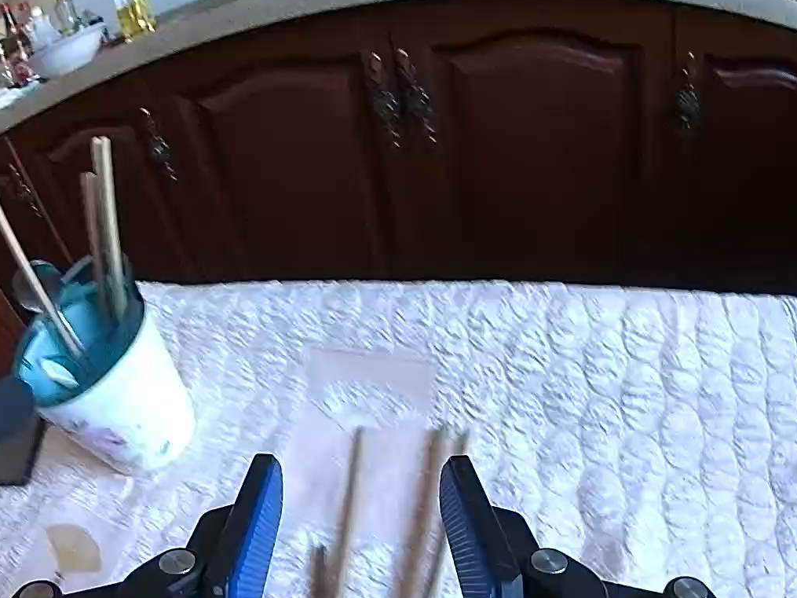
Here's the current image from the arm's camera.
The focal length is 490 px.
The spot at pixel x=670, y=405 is 0.018 m above the work surface.
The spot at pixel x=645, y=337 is 0.040 m above the work surface.
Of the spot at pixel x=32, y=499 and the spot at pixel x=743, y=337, the spot at pixel x=32, y=499 is lower.
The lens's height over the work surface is 0.277 m.
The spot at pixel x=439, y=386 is 0.015 m above the work surface.
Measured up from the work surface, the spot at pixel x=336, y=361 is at 0.021 m.
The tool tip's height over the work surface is 0.162 m.
